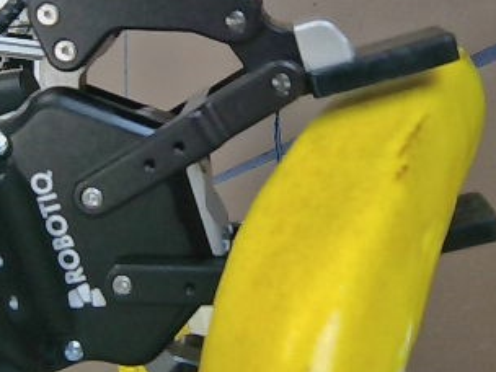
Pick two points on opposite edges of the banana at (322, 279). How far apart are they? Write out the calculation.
Actual size ~ 3.8 cm
Edges: (232, 253), (423, 308)
Apparent size = sqrt((423 - 232)**2 + (308 - 253)**2) = 199 px
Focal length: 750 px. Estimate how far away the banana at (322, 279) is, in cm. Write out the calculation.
Distance from the camera = focal length * actual size / apparent size = 750 * 3.8 / 199 = 14.3 cm
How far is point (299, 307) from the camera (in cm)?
13.3
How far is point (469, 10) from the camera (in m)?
0.474
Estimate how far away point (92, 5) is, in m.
0.199
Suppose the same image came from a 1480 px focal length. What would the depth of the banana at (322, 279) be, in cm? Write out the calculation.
Distance from the camera = focal length * actual size / apparent size = 1480 * 3.8 / 199 = 28.3 cm
